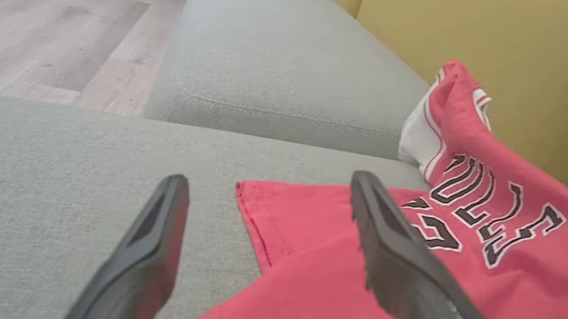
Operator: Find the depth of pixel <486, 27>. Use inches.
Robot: Around 32.7 in.
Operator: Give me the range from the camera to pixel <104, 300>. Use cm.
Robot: 6.7 cm from the camera.
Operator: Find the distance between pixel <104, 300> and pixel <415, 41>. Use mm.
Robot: Approximately 1143 mm.
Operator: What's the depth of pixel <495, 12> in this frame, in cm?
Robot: Estimated at 81.3 cm.
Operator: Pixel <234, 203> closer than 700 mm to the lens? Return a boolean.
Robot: True
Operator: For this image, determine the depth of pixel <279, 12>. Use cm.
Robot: That's 103.1 cm.
